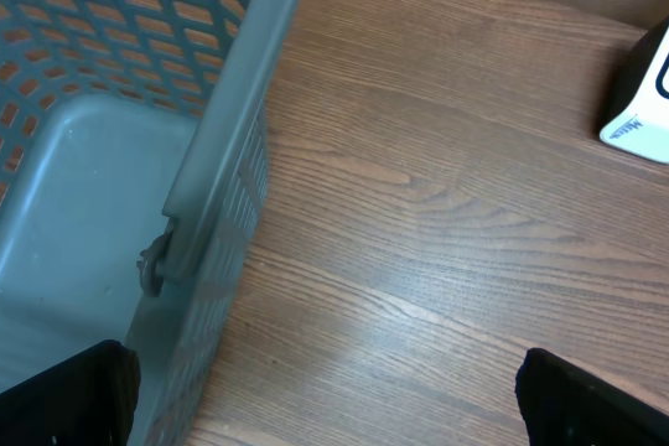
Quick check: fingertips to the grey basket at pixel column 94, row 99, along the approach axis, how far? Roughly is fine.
Around 14 inches.
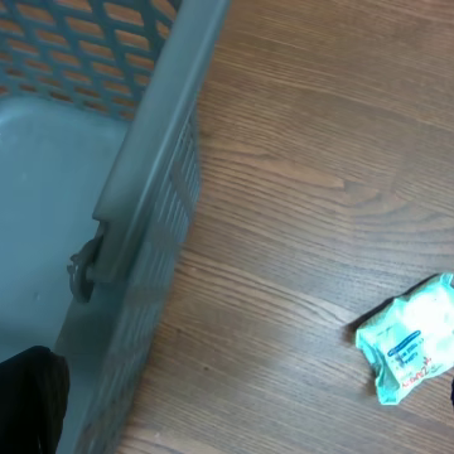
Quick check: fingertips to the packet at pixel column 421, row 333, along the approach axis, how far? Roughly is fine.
Around 9 inches.
